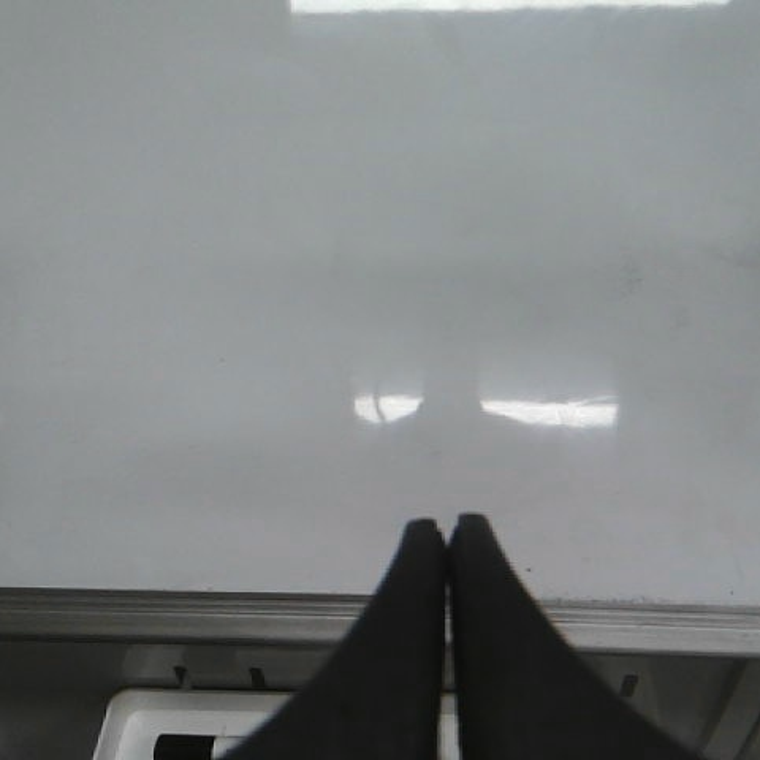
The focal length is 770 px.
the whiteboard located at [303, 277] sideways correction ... Left by 5.5 cm
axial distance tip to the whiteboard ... 20.1 cm
